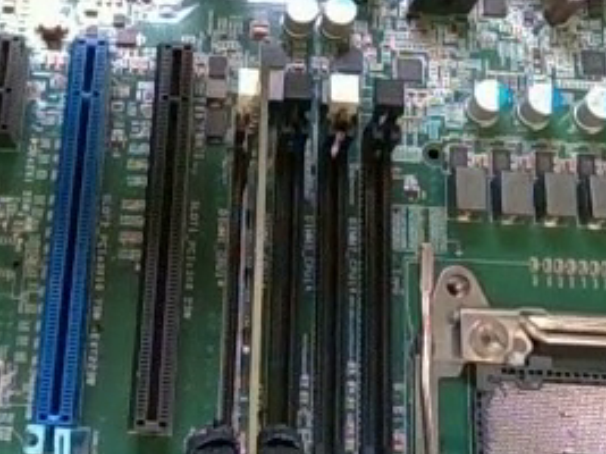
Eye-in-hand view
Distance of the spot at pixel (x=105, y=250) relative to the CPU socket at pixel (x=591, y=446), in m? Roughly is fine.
It's about 0.11 m.
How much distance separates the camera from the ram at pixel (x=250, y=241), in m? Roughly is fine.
Looks like 0.21 m.
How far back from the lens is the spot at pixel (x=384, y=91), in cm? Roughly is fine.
The depth is 20 cm.
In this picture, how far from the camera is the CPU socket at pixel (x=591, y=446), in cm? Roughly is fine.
20 cm or so.
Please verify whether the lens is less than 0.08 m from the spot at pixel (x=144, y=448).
no
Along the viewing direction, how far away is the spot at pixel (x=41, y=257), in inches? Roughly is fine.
About 8 in.
